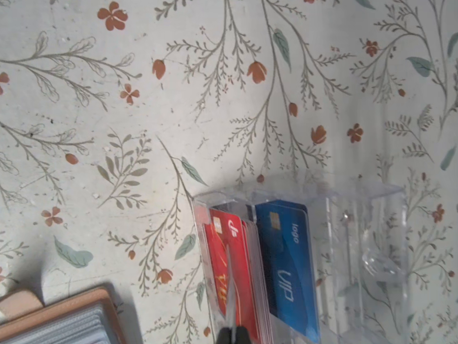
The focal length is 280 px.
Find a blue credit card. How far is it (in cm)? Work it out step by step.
Position in the image: (284, 232)
Opposite edges: (279, 200), (295, 330)
Size in the image = sqrt((295 - 279)^2 + (330 - 200)^2) = 131 px
True size ≈ 8.9 cm
Depth = focal length * true size / size in the image = 280 * 8.9 / 131 = 19.0 cm
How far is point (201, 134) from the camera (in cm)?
20.9
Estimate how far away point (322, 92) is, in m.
0.237
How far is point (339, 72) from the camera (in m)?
0.239
